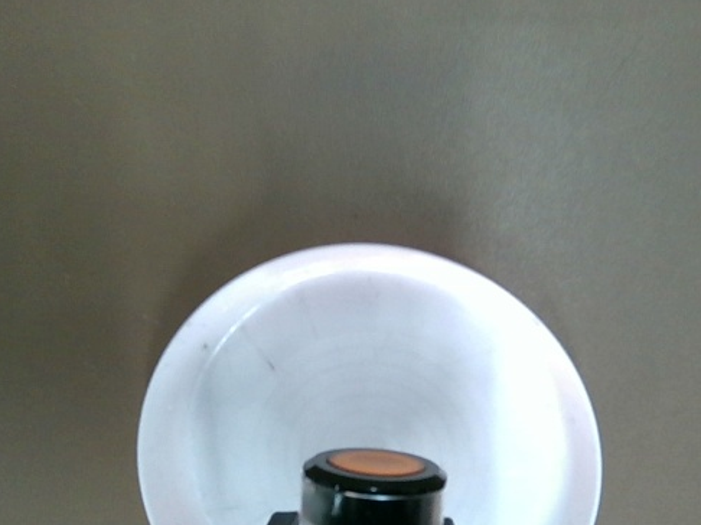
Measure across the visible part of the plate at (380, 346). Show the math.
Physical size ≈ 17.7 cm
Opposite edges: (145, 403), (597, 434)
Apparent size = √((597 - 145)² + (434 - 403)²) = 453 px
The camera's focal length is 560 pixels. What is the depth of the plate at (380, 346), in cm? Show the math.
Distance from the camera = focal length × physical size / apparent size = 560 × 17.7 / 453 = 21.9 cm
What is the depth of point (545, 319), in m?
0.224
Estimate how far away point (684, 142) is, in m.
0.207
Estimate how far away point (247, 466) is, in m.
0.234
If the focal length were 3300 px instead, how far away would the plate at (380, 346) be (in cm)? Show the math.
Distance from the camera = focal length × physical size / apparent size = 3300 × 17.7 / 453 = 128.9 cm
